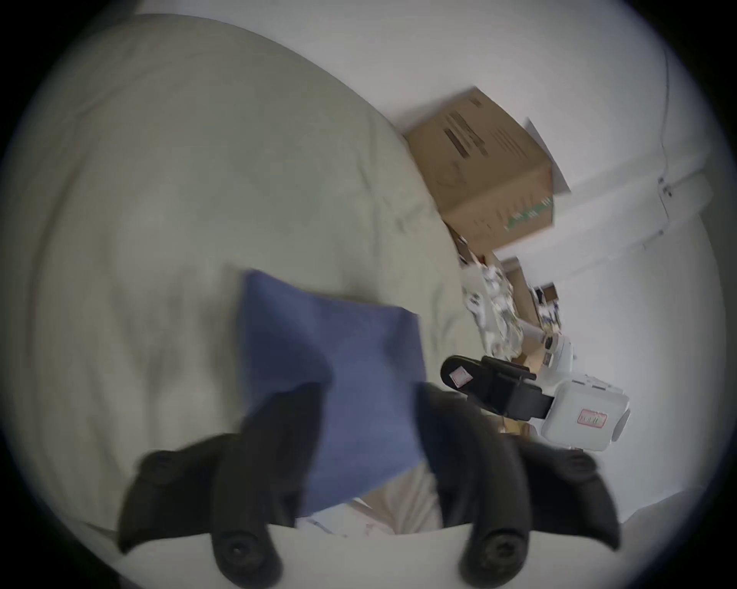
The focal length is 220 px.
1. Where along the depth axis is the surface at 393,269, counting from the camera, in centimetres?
34.5cm
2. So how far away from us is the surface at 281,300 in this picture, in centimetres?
17.1cm
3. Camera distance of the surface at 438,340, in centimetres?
39.0cm
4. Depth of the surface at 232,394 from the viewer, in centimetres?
12.7cm
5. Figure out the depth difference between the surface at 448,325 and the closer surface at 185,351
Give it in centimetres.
33.8cm
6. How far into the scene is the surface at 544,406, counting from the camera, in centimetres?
14.3cm
